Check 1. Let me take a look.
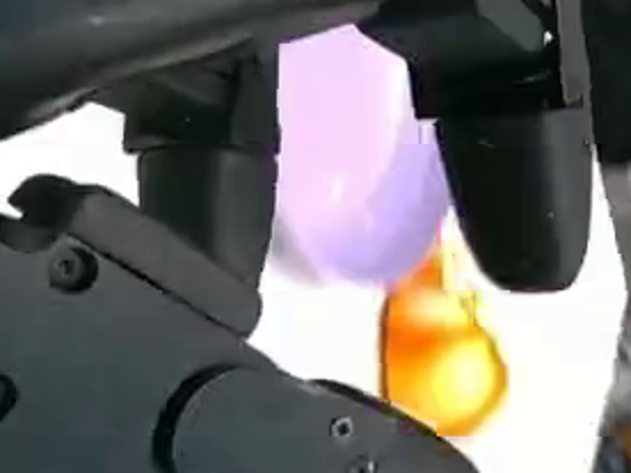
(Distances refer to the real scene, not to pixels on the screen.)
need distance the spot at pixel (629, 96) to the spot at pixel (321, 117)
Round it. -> 71 cm
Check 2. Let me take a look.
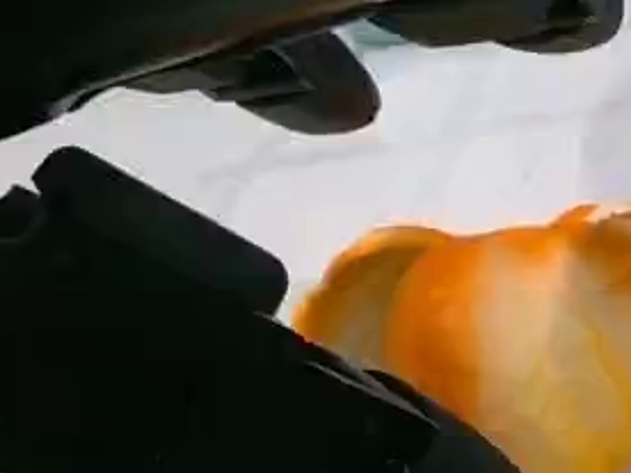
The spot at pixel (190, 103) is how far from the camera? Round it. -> 49 cm
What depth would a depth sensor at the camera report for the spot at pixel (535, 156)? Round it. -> 31 cm
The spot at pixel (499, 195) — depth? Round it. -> 30 cm
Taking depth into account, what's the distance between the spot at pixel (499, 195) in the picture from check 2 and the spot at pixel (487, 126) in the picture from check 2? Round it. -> 5 cm
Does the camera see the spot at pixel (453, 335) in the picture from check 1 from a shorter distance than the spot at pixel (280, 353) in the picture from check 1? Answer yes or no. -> No
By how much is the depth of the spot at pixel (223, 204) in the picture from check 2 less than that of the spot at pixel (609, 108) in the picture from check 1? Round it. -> 65 cm
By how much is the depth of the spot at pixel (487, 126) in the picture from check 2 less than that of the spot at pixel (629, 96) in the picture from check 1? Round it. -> 65 cm
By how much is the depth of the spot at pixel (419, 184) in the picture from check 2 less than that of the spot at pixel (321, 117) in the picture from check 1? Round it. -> 7 cm
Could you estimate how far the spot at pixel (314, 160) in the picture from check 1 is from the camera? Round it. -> 39 cm
